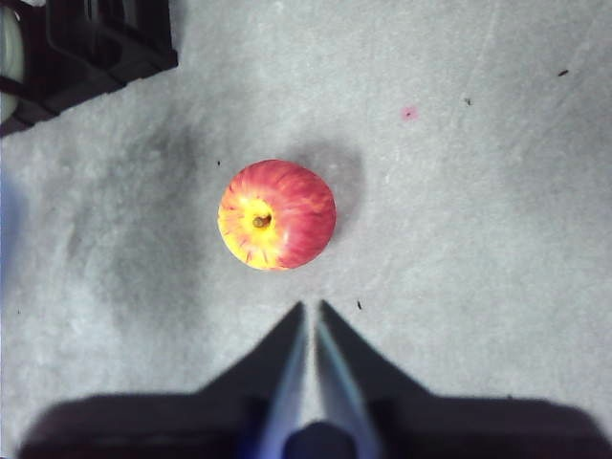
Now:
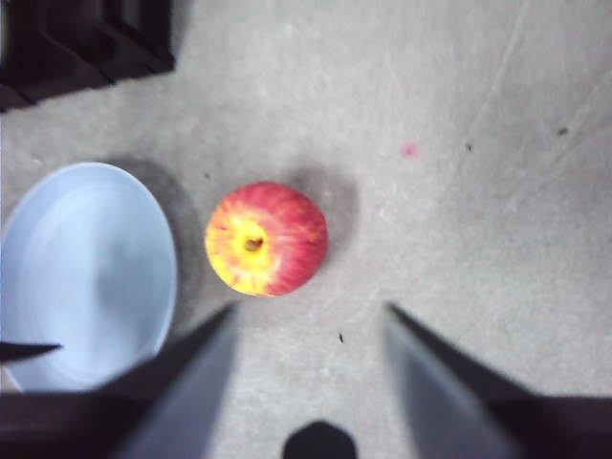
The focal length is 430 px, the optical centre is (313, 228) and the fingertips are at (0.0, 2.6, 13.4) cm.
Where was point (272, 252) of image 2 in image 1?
[279, 226]
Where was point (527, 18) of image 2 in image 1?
out of view
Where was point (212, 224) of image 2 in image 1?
[222, 205]
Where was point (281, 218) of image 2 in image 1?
[284, 192]
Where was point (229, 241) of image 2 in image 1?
[239, 220]
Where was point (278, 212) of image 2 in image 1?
[281, 187]
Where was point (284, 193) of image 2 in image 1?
[285, 168]
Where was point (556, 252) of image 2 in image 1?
[565, 198]
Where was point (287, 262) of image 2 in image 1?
[294, 234]
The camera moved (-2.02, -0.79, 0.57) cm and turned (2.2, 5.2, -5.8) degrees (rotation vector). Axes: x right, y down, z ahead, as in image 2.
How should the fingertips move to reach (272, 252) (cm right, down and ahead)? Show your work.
Same point in image 1: (279, 226)
Lens distortion: small
Without the rotation = (279, 226) rotated by (-2.2, -5.2, 5.8) degrees = (239, 237)
Parallax in x = 239 - 272 = -33 px
Pixels from centre = 239 - 313 = -74 px
Depth = (focal length * move right - pixels from centre * move ahead) / parallax = (430 * (-2.02) - (-74) * 0.57) / (-33) = (-868.6 - (-42.18)) / (-33) = -826.42 / (-33) = 25.0 cm
Right of the camera = (x - centre x) * depth / focal length = (272 - 313) * 25.0 / 430 = -2.4 cm
Down from the camera = (y - centre y) * depth / focal length = (252 - 228) * 25.0 / 430 = 1.4 cm
From the fingertips = (right, down, depth) - fingertips = (-2.4, 1.4, 25.0) - (0.0, 2.6, 13.4) = (-2.4, -1.2, 11.6) cm
Between the fingers? no
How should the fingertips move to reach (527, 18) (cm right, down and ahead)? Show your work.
Same point in image 1: out of view, so can't triangulate
Depth by eye ≈ 27.5 cm
Right of the camera ≈ 13.6 cm
Down from the camera ≈ -13.3 cm
From the fingertips = (right, down, depth) - fingertips = (13.6, -13.3, 27.5) - (0.0, 2.6, 13.4) = (13.6, -15.9, 14.1) cm
Between the fingers? no
